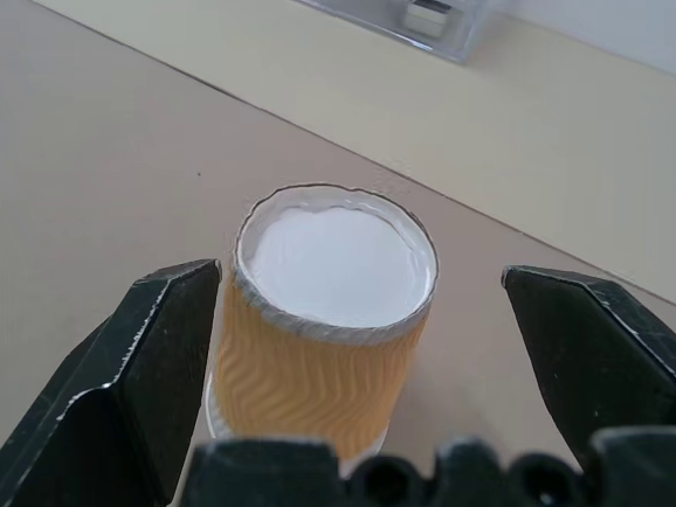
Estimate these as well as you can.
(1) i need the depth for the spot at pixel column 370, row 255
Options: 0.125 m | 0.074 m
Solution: 0.125 m
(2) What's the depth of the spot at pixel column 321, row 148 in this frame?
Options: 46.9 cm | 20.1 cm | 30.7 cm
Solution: 30.7 cm
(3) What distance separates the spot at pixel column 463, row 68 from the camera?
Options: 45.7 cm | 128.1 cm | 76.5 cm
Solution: 45.7 cm
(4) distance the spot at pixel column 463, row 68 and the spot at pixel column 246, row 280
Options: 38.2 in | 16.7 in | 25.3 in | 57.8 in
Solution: 16.7 in
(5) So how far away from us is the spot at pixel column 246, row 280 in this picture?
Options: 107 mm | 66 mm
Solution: 107 mm
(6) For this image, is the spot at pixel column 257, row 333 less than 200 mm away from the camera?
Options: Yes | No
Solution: Yes
